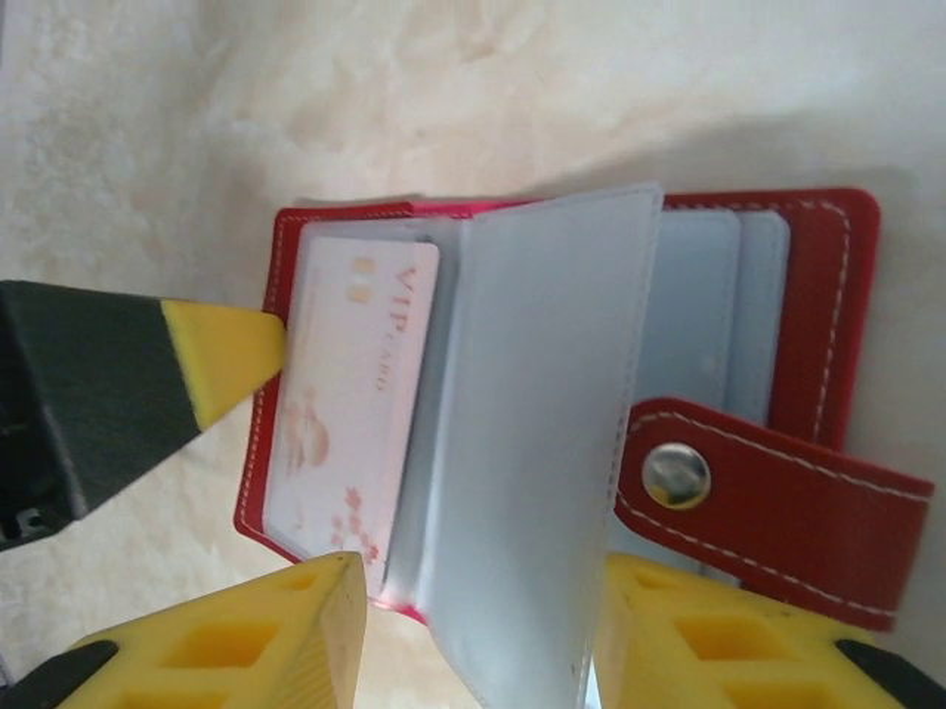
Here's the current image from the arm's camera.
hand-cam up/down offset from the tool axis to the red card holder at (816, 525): 0.8 inches up.
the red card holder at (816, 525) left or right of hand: Right.
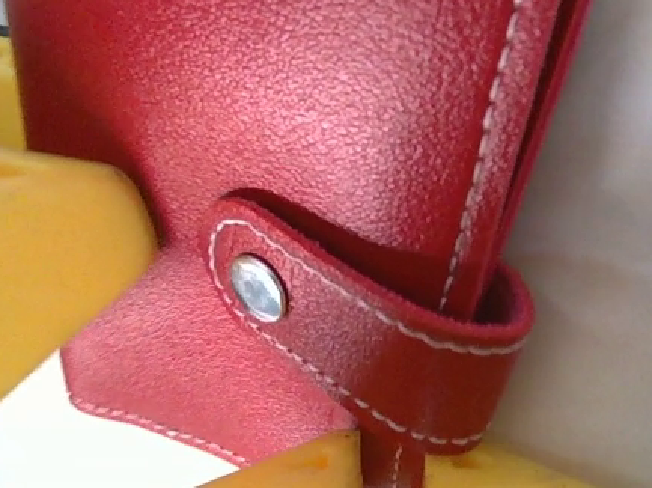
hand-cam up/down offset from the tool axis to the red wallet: 2.4 inches up.
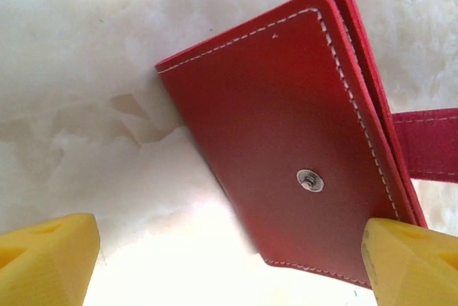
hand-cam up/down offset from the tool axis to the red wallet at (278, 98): 1.5 inches up.
